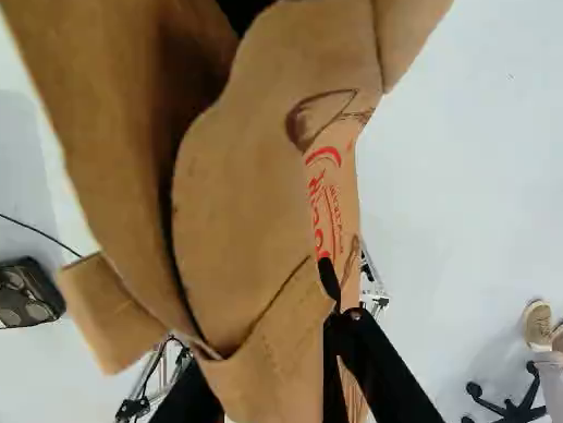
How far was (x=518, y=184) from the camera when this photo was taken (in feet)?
3.356

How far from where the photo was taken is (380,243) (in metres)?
1.186

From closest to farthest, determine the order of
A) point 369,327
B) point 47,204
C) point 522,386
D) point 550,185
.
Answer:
point 369,327
point 550,185
point 47,204
point 522,386

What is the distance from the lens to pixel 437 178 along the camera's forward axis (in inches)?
40.68

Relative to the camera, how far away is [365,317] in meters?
0.123

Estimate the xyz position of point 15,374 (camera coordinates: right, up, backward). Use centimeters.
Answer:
(-170.6, -104.5, -173.0)

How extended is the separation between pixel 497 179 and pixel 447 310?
28.57 inches

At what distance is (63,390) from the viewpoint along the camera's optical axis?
177.0 cm

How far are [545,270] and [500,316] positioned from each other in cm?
32.8

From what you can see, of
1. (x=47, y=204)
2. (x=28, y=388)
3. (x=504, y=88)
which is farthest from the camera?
(x=28, y=388)

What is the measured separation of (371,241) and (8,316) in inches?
72.88

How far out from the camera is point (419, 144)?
98.3 cm

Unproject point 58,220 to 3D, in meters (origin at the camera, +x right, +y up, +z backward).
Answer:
(-1.036, -0.041, -1.260)

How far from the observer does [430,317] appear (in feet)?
4.455

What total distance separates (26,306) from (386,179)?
5.929 feet

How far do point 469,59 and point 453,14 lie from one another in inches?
6.47

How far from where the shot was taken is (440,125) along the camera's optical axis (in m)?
0.948

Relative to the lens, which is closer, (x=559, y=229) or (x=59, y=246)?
(x=559, y=229)

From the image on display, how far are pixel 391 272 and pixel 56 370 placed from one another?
2098 mm

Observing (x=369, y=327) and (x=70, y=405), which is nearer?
(x=369, y=327)

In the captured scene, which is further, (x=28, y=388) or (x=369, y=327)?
(x=28, y=388)

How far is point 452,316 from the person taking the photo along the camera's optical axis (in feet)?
4.427

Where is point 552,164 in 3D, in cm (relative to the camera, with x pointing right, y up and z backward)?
(110.9, 19.4, -97.9)
